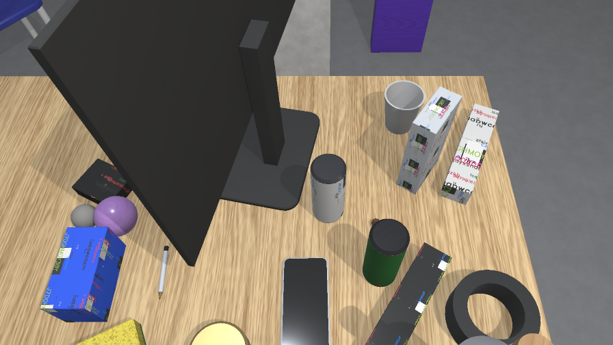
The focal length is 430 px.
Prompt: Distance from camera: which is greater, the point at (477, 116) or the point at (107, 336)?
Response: point at (477, 116)

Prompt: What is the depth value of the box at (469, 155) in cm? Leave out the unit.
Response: 74.6

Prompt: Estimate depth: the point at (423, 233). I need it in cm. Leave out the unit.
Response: 71.1

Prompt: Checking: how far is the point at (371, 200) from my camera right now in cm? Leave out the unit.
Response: 74.7

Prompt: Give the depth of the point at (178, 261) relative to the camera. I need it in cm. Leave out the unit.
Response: 70.0

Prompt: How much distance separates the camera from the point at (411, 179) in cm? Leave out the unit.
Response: 72.2

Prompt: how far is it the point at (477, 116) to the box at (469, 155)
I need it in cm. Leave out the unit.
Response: 9.1

